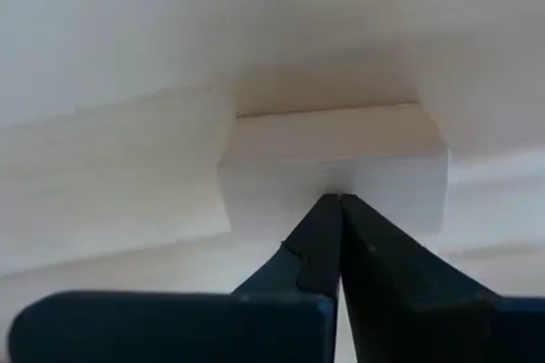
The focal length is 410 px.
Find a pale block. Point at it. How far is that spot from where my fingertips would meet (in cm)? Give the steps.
Where the fingertips would meet: at (338, 214), depth ≈ 11.0 cm
Pale block: at (367, 151), depth ≈ 11.2 cm
Forward = object depth - fingertip depth = 11.2 - 11.0 = 0.2 cm
Right of the fingertips ≈ 0.8 cm
Down from the fingertips ≈ -1.7 cm
Straight-line distance = sqrt(forward^2 + right^2 + down^2) = sqrt(0.2^2 + 0.8^2 + (-1.7)^2) = 1.9 cm
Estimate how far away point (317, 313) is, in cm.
3.5
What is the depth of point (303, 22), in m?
0.12
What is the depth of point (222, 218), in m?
0.16
